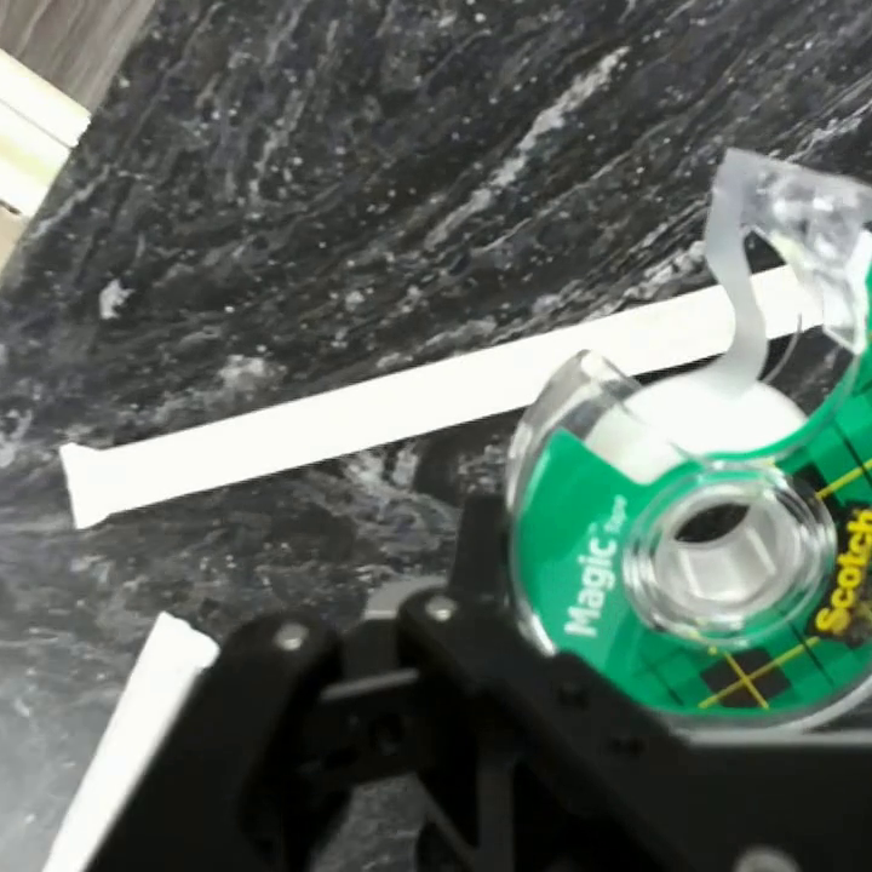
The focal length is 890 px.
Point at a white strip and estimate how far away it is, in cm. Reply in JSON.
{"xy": [664, 334], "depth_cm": 25.0}
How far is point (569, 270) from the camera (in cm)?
24.3
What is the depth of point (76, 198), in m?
0.23
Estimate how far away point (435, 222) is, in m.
0.24
